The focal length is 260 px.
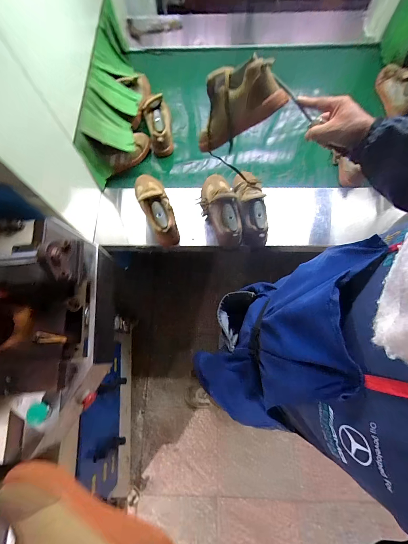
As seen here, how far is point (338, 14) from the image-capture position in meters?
1.137

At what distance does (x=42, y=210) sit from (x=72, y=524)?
0.646m

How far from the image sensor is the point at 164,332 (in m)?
1.392

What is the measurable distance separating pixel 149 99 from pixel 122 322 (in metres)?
0.857

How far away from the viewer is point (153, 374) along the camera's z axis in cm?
138.2

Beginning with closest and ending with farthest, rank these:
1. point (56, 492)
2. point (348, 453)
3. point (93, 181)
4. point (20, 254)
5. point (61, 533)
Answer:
1. point (348, 453)
2. point (61, 533)
3. point (56, 492)
4. point (20, 254)
5. point (93, 181)

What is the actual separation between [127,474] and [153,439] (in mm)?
176

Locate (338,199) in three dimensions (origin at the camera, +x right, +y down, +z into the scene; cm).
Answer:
(50.2, -27.0, 95.7)

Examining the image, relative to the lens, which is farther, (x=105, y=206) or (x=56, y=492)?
(x=105, y=206)

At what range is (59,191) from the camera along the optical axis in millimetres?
912

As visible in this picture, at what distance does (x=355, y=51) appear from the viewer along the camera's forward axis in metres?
1.137

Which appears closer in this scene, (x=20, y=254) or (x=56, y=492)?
(x=56, y=492)

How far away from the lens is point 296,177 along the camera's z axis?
972mm

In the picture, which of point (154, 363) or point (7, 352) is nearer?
point (7, 352)

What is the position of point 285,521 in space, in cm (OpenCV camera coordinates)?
(37.6, 114.6, 118.3)

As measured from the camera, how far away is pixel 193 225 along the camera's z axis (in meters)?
0.904

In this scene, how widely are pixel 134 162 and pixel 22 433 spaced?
0.843 m

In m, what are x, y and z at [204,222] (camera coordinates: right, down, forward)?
(0.002, -0.175, 0.904)

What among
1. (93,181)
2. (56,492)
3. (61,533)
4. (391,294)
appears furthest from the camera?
(93,181)

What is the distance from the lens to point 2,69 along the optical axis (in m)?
0.573

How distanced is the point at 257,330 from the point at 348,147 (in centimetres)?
38.3

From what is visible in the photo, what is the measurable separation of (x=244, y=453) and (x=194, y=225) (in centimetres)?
116.2

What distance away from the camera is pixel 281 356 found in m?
0.376
